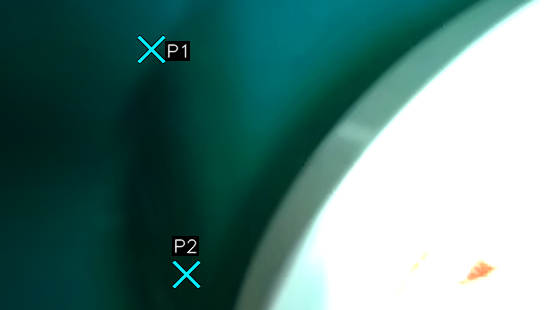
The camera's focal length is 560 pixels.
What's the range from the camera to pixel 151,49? Its depth is about 4.5 inches.
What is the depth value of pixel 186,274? Around 5.4 inches.
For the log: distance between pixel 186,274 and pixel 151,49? That's roughly 2.2 inches.
